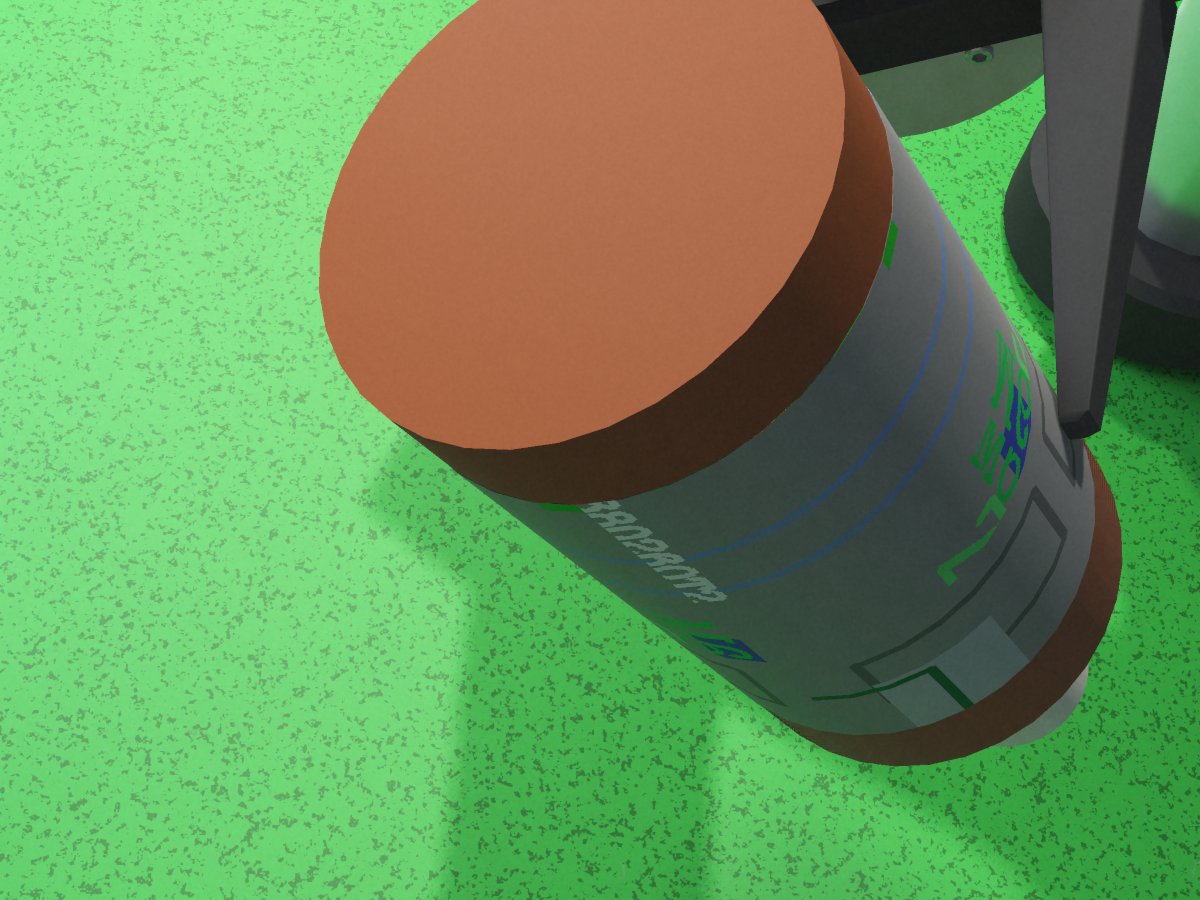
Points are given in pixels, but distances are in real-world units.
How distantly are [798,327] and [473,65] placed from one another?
0.192 feet

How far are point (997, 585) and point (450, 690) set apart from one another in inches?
10.80

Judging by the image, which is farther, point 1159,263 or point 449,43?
point 1159,263

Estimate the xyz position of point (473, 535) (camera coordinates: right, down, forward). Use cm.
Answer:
(-3.6, 2.5, 53.2)

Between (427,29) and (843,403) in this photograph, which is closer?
(843,403)

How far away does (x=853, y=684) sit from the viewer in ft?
0.850

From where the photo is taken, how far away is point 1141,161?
281 millimetres

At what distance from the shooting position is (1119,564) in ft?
0.946

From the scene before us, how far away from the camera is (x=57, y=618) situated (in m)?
0.500

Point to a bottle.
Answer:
(727, 363)

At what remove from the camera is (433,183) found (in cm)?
22.0

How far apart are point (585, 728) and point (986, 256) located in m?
0.223

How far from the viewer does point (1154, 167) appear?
0.568 metres

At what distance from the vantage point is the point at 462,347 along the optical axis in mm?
207

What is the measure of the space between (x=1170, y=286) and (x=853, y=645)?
1.199ft

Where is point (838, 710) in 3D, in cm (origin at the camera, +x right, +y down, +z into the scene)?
(3.5, 3.8, 26.9)

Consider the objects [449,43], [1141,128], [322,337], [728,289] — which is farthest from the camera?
[322,337]

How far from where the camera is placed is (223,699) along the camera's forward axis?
0.495 meters
